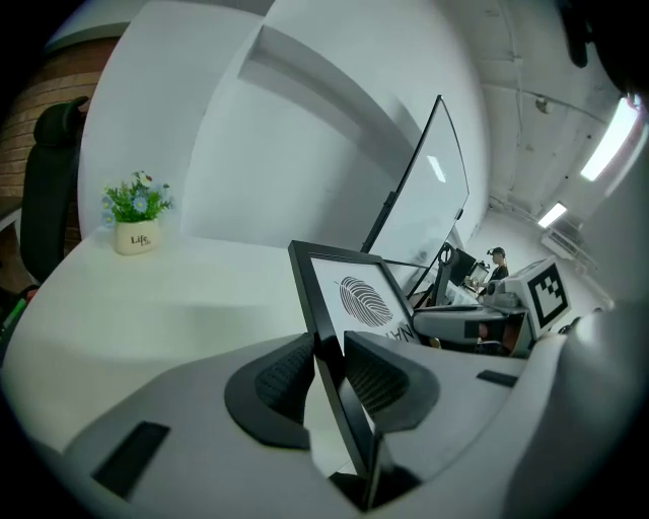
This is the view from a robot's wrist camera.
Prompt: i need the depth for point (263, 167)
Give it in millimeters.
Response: around 546 millimeters

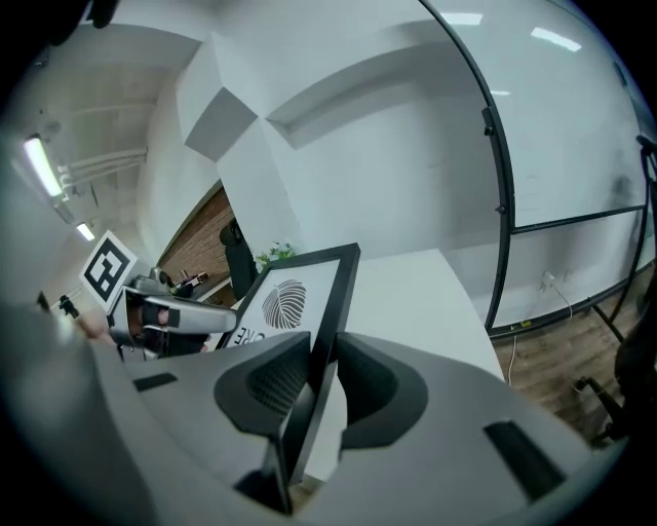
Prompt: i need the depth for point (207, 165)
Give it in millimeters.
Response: around 800 millimeters

